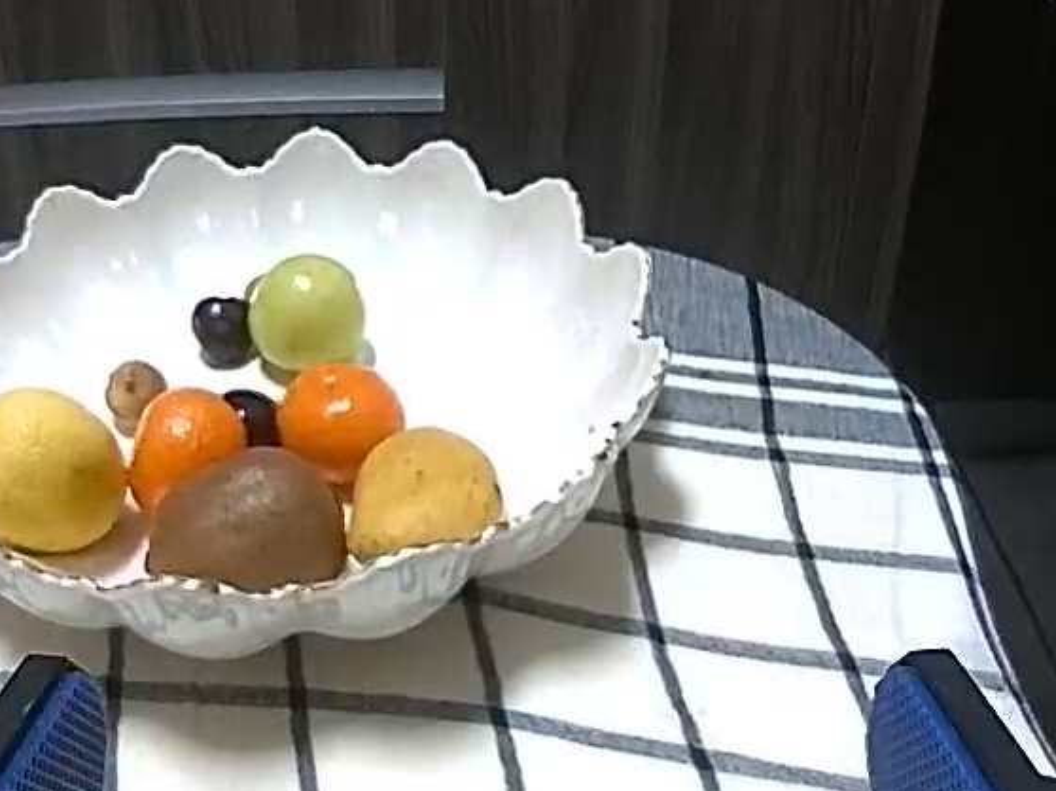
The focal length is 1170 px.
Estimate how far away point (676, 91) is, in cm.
94.2
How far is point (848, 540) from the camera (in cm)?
40.7
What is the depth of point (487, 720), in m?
0.344
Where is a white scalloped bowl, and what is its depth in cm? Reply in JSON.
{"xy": [470, 260], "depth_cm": 50.0}
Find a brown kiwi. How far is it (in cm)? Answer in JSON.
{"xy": [246, 519], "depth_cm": 34.0}
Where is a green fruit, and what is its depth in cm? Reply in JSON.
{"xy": [309, 311], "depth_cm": 45.7}
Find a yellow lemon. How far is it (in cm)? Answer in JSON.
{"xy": [38, 468], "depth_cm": 35.2}
